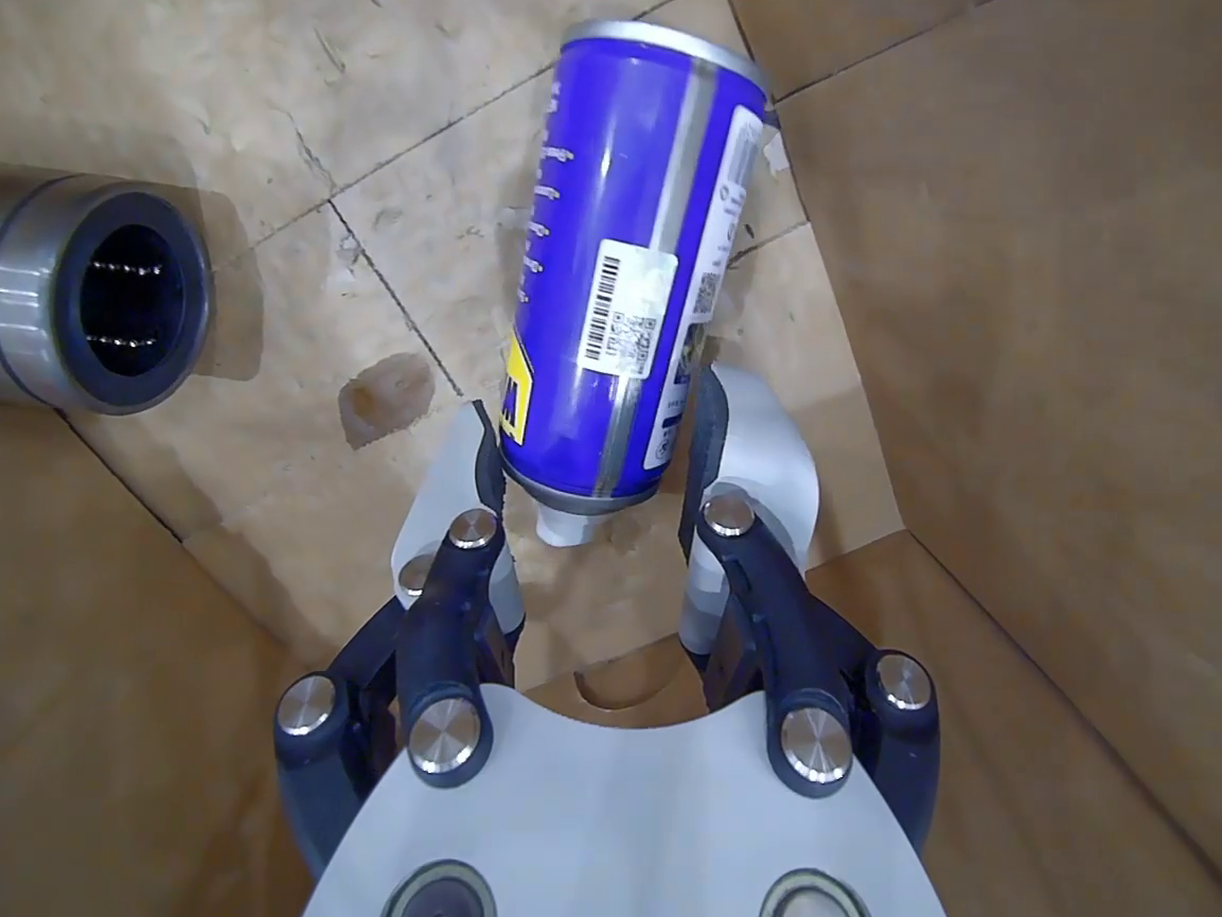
Q: How much is the width of the blue spray can? Round it.
A: 4cm
Q: What's the straight distance from the blue spray can seen at (624,270) over to the metal sleeve seen at (103,299)? Round it.
A: 12cm
Q: Tell me the actual length of the blue spray can. Round it.
A: 11cm
Q: Depth reading at the metal sleeve? Round it.
A: 12cm
